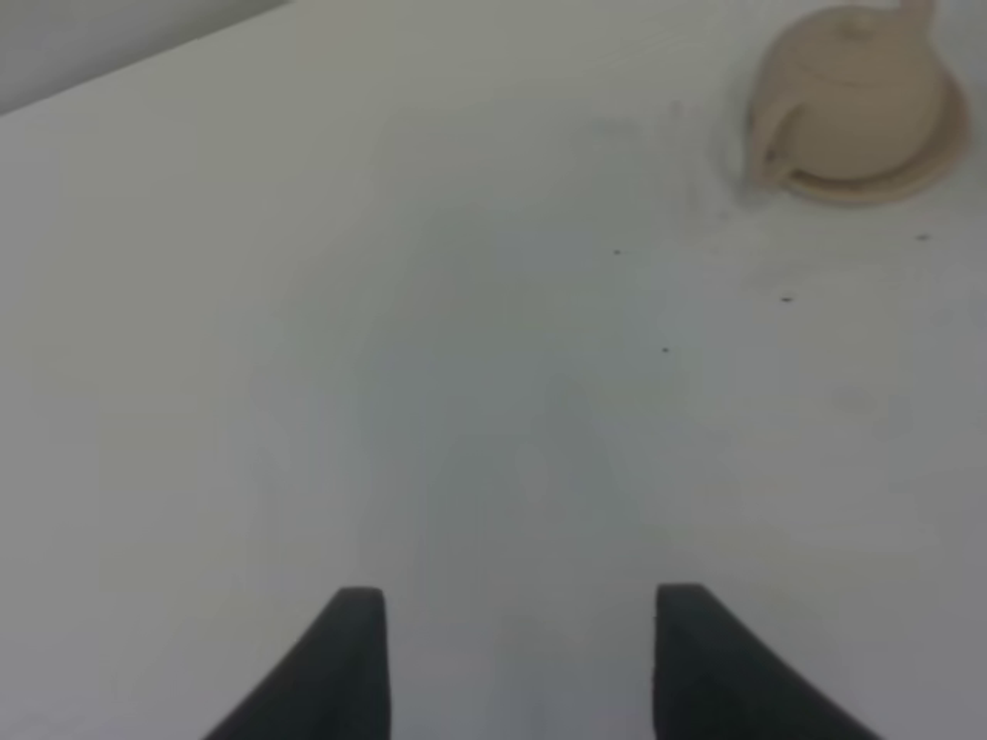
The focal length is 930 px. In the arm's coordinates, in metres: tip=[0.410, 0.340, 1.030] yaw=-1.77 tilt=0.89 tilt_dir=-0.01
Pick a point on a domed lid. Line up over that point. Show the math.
Domed lid: pixel (861, 47)
Spot straight below the gripper: below the image
Gap right in the image ~ 0.118 m
Gap up in the image ~ 0.306 m
Image right, in the arm's axes = (cos(yaw), sin(yaw)) = (cos(-1.77), sin(-1.77)) = (-0.198, -0.980)
Image up, in the arm's axes = (-sin(yaw), cos(yaw)) = (0.980, -0.198)
Move = gap right * image right + gap up * image up = 0.118 * (-0.198, -0.980) + 0.306 * (0.980, -0.198) = (0.277, -0.176) m
Goal = tip + move = (0.410, 0.340) + (0.277, -0.176) = (0.687, 0.164) m
Length of the move = sqrt(0.277**2 + (-0.176)**2) = 0.328 m
Already lined up (within 0.02 m)? 0.328 >= 0.02, so no
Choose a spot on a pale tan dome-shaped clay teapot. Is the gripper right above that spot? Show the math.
Pale tan dome-shaped clay teapot: pixel (852, 99)
Spot straight below the gripper: below the image
Gap right in the image ~ 0.112 m
Gap up in the image ~ 0.286 m
Image right, in the arm's axes = (cos(yaw), sin(yaw)) = (cos(-1.77), sin(-1.77)) = (-0.198, -0.980)
Image up, in the arm's axes = (-sin(yaw), cos(yaw)) = (0.980, -0.198)
Move = gap right * image right + gap up * image up = 0.112 * (-0.198, -0.980) + 0.286 * (0.980, -0.198) = (0.258, -0.166) m
Goal = tip + move = (0.410, 0.340) + (0.258, -0.166) = (0.668, 0.174) m
Length of the move = sqrt(0.258**2 + (-0.166)**2) = 0.307 m
Lined up (within 0.02 m)? 0.307 >= 0.02, so no
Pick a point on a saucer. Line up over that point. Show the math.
Saucer: pixel (950, 139)
Spot straight below the gripper: below the image
Gap right in the image ~ 0.160 m
Gap up in the image ~ 0.280 m
Image right, in the arm's axes = (cos(yaw), sin(yaw)) = (cos(-1.77), sin(-1.77)) = (-0.198, -0.980)
Image up, in the arm's axes = (-sin(yaw), cos(yaw)) = (0.980, -0.198)
Move = gap right * image right + gap up * image up = 0.160 * (-0.198, -0.980) + 0.280 * (0.980, -0.198) = (0.243, -0.212) m
Goal = tip + move = (0.410, 0.340) + (0.243, -0.212) = (0.653, 0.128) m
Length of the move = sqrt(0.243**2 + (-0.212)**2) = 0.322 m
Already lined up (within 0.02 m)? 0.322 >= 0.02, so no
